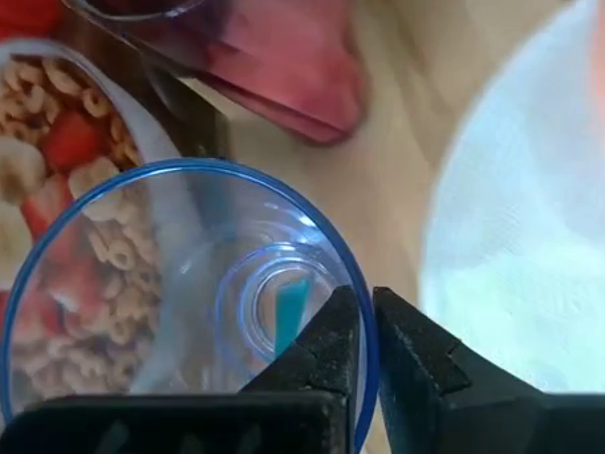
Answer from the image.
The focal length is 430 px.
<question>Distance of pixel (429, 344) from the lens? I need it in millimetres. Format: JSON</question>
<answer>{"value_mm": 72}</answer>
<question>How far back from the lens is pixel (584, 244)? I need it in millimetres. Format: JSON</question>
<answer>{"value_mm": 212}</answer>
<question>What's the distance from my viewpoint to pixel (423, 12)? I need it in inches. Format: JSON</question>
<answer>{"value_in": 10.6}</answer>
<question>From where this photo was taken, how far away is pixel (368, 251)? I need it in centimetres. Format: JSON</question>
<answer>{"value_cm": 25.8}</answer>
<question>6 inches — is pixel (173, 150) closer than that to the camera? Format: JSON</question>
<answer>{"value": false}</answer>
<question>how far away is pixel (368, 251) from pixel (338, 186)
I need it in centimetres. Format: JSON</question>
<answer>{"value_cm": 4.6}</answer>
